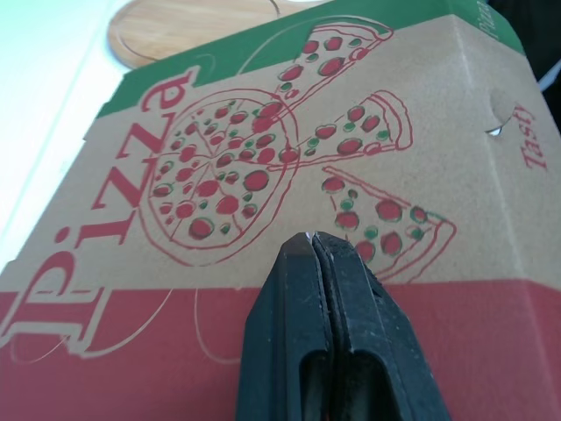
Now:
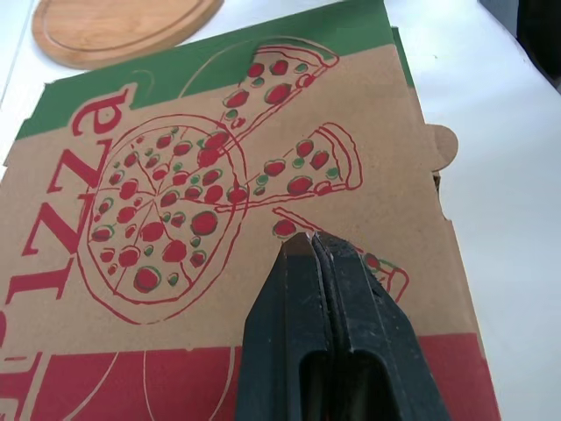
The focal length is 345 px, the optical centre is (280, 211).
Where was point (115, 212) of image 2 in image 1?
[174, 173]
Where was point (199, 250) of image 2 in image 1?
[250, 204]
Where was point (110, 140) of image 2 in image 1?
[173, 114]
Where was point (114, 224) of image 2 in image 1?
[173, 182]
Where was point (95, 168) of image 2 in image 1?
[159, 137]
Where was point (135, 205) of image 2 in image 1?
[193, 166]
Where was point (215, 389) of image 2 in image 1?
hidden
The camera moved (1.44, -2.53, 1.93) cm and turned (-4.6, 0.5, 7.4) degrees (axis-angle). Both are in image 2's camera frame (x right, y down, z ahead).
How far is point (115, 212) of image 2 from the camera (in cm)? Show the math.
Match in image 1: (174, 173)
Lens distortion: small
Corrected for the turn = (174, 173) rotated by (4.6, -0.5, -7.4) degrees = (164, 159)
Disparity in y = 159 - 212 = -53 px
Pixels from centre = 159 - 211 = -52 px
Depth = (focal length × move down - pixels from centre × move ahead) / disparity = (345 × (-2.53) - (-52) × 1.93) / (-53) = (-872.85 - (-100.36)) / (-53) = -772.49 / (-53) = 14.6 cm
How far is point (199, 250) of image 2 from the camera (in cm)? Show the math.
Match in image 1: (250, 204)
Lens distortion: small
Corrected for the turn = (250, 204) rotated by (4.6, -0.5, -7.4) degrees = (244, 180)
Disparity in y = 180 - 250 = -70 px
Pixels from centre = 180 - 211 = -31 px
Depth = (focal length × move down - pixels from centre × move ahead) / disparity = (345 × (-2.53) - (-31) × 1.93) / (-70) = (-872.85 - (-59.83)) / (-70) = -813.02 / (-70) = 11.6 cm
